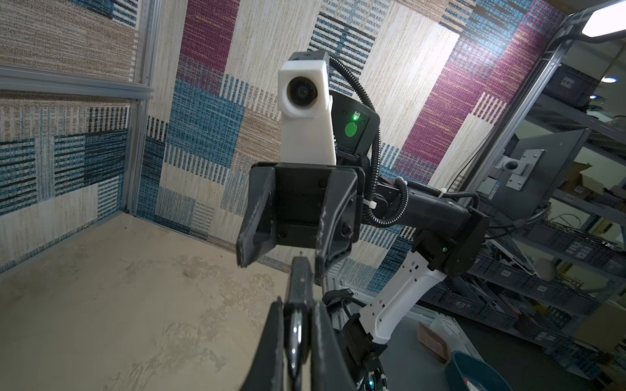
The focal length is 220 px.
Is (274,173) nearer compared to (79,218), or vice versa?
(274,173)

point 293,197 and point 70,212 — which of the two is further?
point 70,212

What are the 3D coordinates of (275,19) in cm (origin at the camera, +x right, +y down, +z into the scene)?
(-6.5, -41.5, 57.6)

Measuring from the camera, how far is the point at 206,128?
2.222 ft

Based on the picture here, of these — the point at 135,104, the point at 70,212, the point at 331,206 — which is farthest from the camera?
the point at 135,104

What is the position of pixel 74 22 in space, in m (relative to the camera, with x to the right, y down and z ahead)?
(-0.445, -0.307, 0.430)

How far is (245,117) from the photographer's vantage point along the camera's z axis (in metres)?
0.66

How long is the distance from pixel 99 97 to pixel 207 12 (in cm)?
33.9

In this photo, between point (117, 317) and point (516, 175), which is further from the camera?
point (516, 175)

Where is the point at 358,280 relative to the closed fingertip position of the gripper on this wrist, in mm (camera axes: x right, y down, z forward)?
(220, 277, 743)

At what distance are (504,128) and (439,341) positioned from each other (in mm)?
651

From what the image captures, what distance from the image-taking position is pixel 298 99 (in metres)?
0.17

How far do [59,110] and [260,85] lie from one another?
449 millimetres

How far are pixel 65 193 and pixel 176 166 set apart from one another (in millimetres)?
262

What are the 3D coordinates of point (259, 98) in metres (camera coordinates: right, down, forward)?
(-0.120, -0.247, 0.639)

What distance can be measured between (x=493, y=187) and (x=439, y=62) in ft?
1.60

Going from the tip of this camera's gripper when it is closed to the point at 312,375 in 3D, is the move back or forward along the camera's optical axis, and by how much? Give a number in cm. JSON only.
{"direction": "back", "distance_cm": 3.5}

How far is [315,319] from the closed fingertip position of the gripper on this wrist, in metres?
0.02

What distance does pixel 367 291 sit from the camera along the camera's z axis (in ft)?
2.78

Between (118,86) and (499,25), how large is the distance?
0.96 metres

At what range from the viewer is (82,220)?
2.012ft

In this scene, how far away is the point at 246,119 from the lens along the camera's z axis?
2.167 feet

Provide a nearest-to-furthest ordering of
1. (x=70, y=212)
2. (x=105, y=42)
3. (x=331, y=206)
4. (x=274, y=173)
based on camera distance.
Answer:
(x=331, y=206) < (x=274, y=173) < (x=105, y=42) < (x=70, y=212)

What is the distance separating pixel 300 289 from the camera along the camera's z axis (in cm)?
9.3

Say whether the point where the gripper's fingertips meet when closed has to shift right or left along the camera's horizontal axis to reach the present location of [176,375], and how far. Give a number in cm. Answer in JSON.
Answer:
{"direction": "left", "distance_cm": 22.9}

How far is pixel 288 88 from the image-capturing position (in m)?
0.16

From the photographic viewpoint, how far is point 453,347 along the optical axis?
721mm
